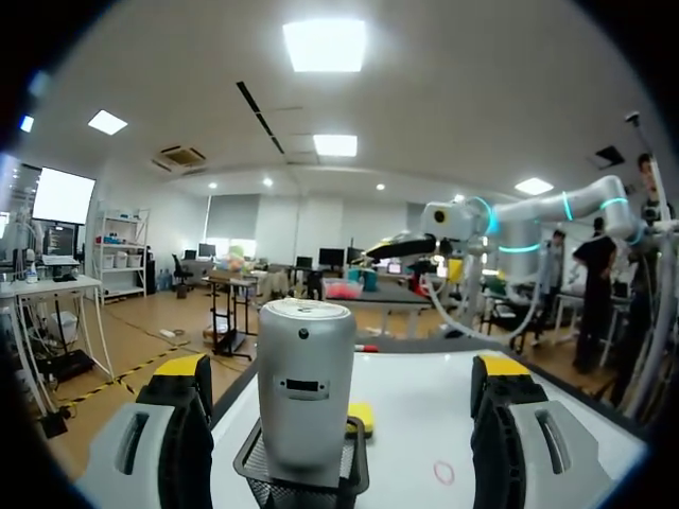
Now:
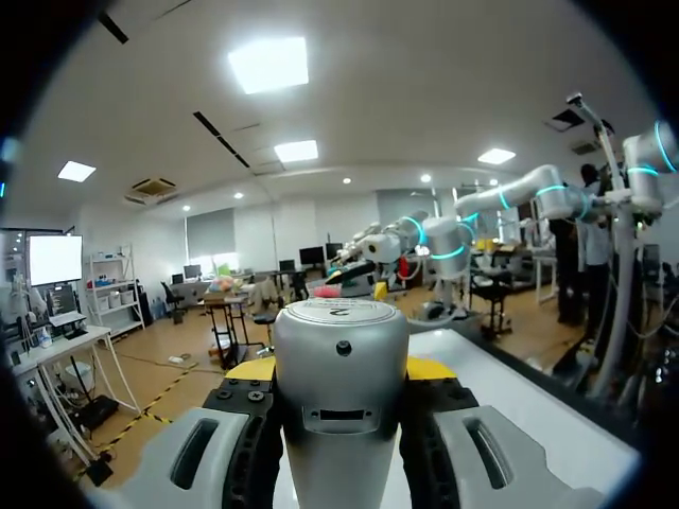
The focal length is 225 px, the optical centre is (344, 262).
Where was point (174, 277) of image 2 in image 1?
[187, 252]
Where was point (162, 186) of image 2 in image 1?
[192, 156]
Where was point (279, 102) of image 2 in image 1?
[326, 87]
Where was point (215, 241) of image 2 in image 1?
[236, 225]
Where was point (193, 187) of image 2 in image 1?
[223, 164]
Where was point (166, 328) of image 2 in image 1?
[167, 300]
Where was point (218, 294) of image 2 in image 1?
[225, 273]
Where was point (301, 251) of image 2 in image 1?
[321, 251]
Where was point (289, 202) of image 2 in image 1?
[317, 198]
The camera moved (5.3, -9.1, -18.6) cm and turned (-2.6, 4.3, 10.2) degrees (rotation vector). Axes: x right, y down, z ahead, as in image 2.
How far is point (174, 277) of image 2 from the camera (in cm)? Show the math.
In image 1: (187, 252)
Lens distortion: too large to triangulate
Depth by eye ≈ 422.4 cm
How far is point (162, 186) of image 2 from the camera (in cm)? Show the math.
In image 1: (192, 156)
Lens distortion: too large to triangulate
Depth by eye ≈ 279.8 cm
